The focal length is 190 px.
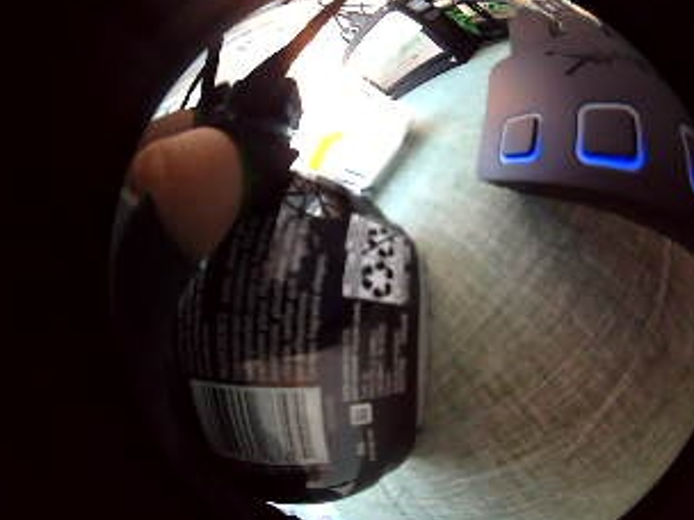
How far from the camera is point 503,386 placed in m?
0.03

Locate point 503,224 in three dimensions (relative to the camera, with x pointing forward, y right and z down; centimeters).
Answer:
(4.1, 4.6, -1.1)

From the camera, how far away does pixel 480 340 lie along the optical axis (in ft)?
0.14

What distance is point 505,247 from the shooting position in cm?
4.0

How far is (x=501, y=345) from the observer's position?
0.04 metres

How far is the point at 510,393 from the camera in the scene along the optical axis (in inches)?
1.07

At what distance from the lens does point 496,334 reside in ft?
0.12

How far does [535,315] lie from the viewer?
2.8 centimetres

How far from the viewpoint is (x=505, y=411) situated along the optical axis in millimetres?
26

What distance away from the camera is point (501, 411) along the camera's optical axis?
0.03 meters
